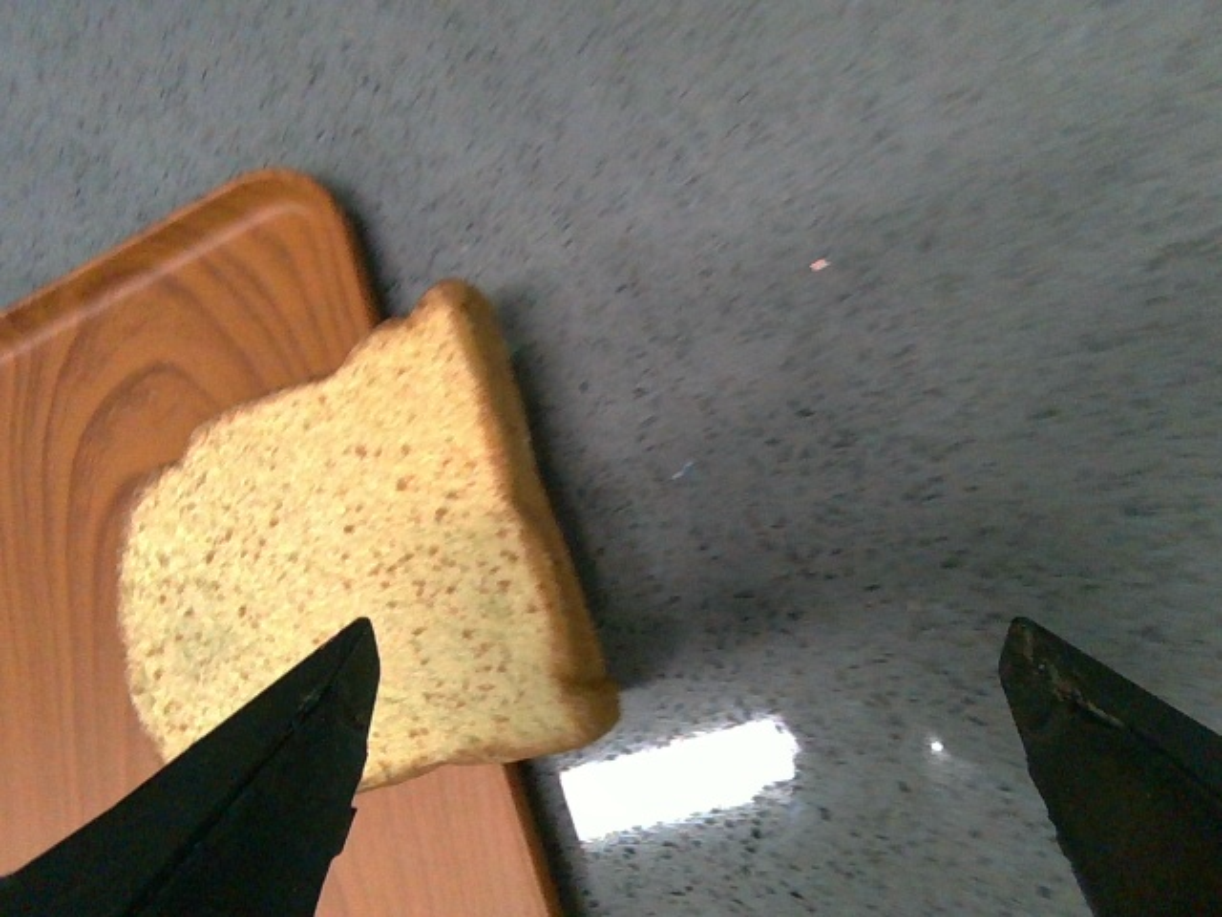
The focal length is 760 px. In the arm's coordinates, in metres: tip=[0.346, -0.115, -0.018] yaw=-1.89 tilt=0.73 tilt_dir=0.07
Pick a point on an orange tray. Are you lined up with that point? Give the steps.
Orange tray: at (134, 383)
Going straight down, the gripper lands at: (764, 610)
Error right in the image ≈ -0.201 m
Error up in the image ≈ 0.069 m
Image right, in the arm's axes = (cos(yaw), sin(yaw)) = (cos(-1.89), sin(-1.89)) = (-0.314, -0.949)
Image up, in the arm's axes = (-sin(yaw), cos(yaw)) = (0.949, -0.314)
Move = error right · image right + error up · image up = -0.201 · (-0.314, -0.949) + 0.069 · (0.949, -0.314) = (0.129, 0.169) m
New position = tip + move = (0.346, -0.115) + (0.129, 0.169) = (0.475, 0.054) m
Length of the move = √(0.129² + 0.169²) = 0.213 m
Lined up (within 0.02 m)? 0.213 ≥ 0.02, so no
